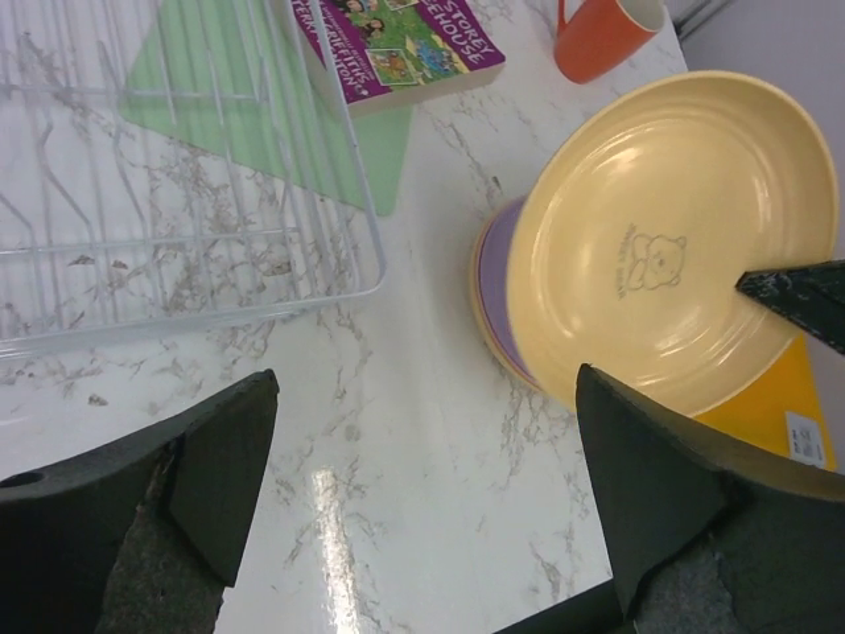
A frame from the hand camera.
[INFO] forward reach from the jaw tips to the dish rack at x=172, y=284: 0.162 m.
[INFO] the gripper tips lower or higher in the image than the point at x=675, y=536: Higher.
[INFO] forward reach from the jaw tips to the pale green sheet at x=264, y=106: 0.320 m.
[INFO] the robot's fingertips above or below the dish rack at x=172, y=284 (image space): Below.
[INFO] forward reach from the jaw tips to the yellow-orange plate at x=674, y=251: 0.143 m.
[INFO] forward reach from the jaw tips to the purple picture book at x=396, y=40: 0.414 m.
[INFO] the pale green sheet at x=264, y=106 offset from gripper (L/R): Left: 0.133 m.
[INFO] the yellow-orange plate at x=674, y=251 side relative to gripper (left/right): Right.
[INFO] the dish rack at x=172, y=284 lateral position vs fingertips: Left: 0.175 m.
